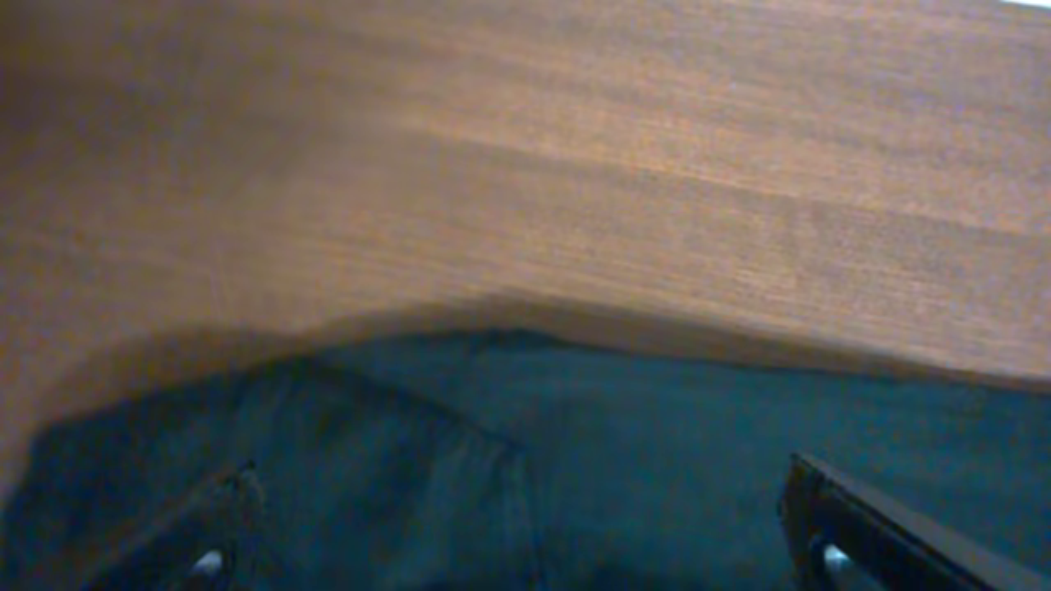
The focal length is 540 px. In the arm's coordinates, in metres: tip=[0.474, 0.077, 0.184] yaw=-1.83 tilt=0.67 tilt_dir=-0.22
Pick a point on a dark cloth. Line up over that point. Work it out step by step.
Dark cloth: at (495, 478)
Going straight down, the gripper lands at: (533, 436)
Gap right in the picture ≈ -0.018 m
Gap up in the picture ≈ -0.020 m
Picture right, in the arm's axes = (cos(yaw), sin(yaw)) = (cos(-1.83), sin(-1.83)) = (-0.256, -0.967)
Picture up, in the arm's axes = (-sin(yaw), cos(yaw)) = (0.967, -0.256)
Move = gap right · picture right + gap up · picture up = -0.018 · (-0.256, -0.967) + (-0.020) · (0.967, -0.256) = (-0.015, 0.023) m
Target = tip + move = (0.474, 0.077) + (-0.015, 0.023) = (0.459, 0.100) m
Length of the move = √((-0.015)² + 0.023²) = 0.027 m
Lined up to begin with (within 0.02 m)? 0.027 ≥ 0.02, so no
